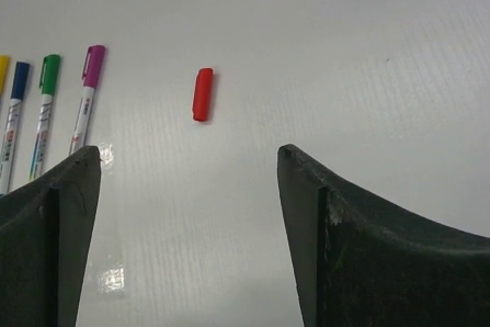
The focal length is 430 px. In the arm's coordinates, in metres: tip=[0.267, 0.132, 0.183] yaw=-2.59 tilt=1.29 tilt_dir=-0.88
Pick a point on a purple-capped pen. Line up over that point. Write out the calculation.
Purple-capped pen: pixel (94, 53)
Going straight down, the gripper lands at: (298, 211)
Gap right in the image ≈ -0.168 m
Gap up in the image ≈ 0.150 m
Image right, in the arm's axes = (cos(yaw), sin(yaw)) = (cos(-2.59), sin(-2.59)) = (-0.852, -0.524)
Image up, in the arm's axes = (-sin(yaw), cos(yaw)) = (0.524, -0.852)
Move = gap right * image right + gap up * image up = -0.168 * (-0.852, -0.524) + 0.150 * (0.524, -0.852) = (0.222, -0.040) m
Target = tip + move = (0.267, 0.132) + (0.222, -0.040) = (0.489, 0.092) m
Length of the move = sqrt(0.222^2 + (-0.040)^2) = 0.226 m
Lined up before the move (within 0.02 m)? 0.226 >= 0.02, so no
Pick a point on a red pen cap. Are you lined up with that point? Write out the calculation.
Red pen cap: pixel (204, 80)
Going straight down, the gripper lands at: (298, 211)
Gap right in the image ≈ -0.061 m
Gap up in the image ≈ 0.103 m
Image right, in the arm's axes = (cos(yaw), sin(yaw)) = (cos(-2.59), sin(-2.59)) = (-0.852, -0.524)
Image up, in the arm's axes = (-sin(yaw), cos(yaw)) = (0.524, -0.852)
Move = gap right * image right + gap up * image up = -0.061 * (-0.852, -0.524) + 0.103 * (0.524, -0.852) = (0.106, -0.056) m
Target = tip + move = (0.267, 0.132) + (0.106, -0.056) = (0.373, 0.076) m
Length of the move = sqrt(0.106^2 + (-0.056)^2) = 0.120 m
Lined up (within 0.02 m)? 0.120 >= 0.02, so no
